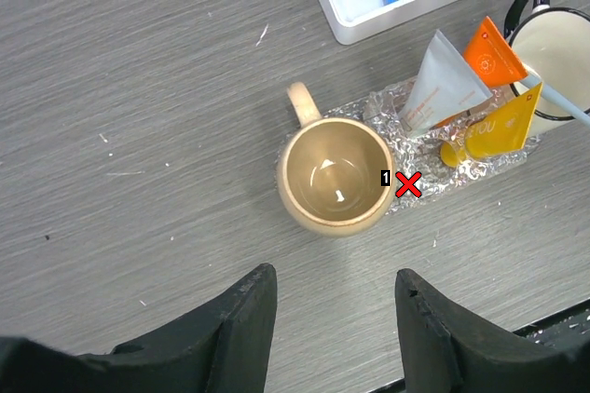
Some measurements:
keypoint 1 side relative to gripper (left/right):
right
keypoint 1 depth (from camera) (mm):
327
